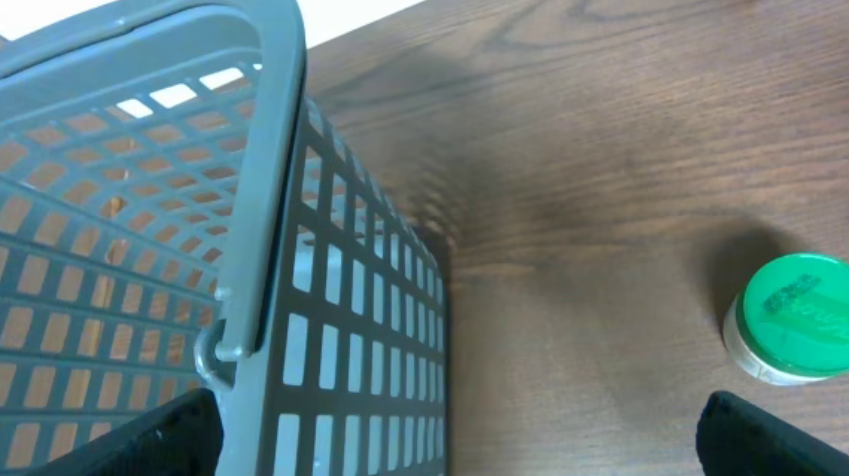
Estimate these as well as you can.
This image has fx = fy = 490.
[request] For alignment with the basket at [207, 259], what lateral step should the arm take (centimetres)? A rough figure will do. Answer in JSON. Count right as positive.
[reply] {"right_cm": -23}
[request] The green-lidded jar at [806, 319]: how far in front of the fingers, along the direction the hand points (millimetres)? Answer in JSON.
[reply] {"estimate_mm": 142}
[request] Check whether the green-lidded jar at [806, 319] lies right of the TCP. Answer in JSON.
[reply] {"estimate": true}
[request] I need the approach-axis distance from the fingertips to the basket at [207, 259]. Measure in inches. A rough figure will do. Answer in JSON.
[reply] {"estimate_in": 13}
